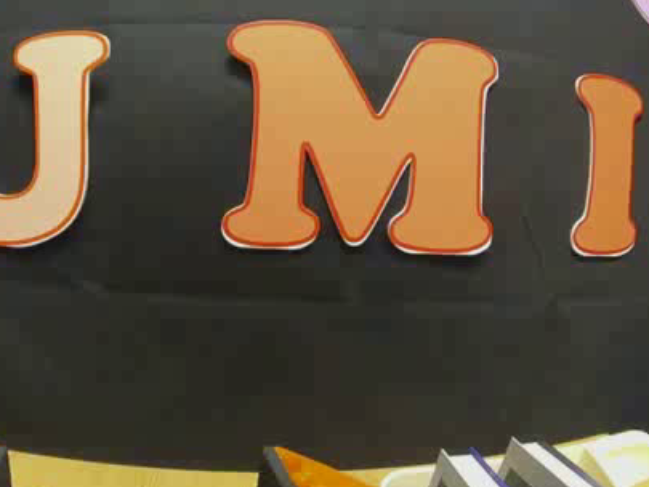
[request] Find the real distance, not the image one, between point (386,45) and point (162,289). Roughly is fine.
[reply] I get 50 centimeters.
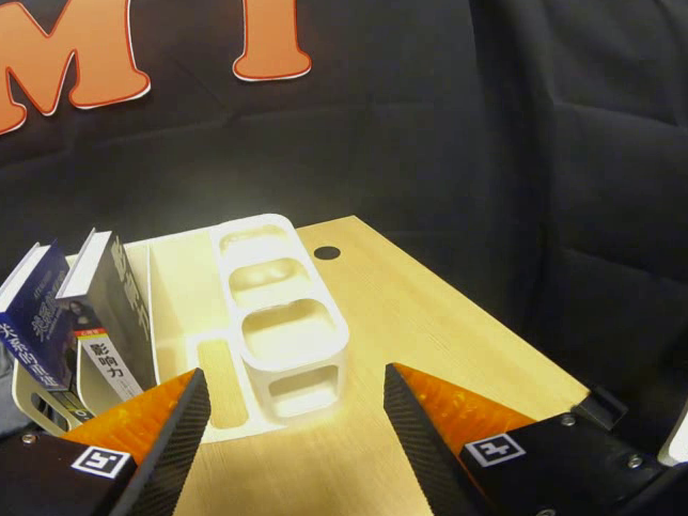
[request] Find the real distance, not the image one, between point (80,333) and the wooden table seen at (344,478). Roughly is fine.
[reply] I get 30 centimeters.
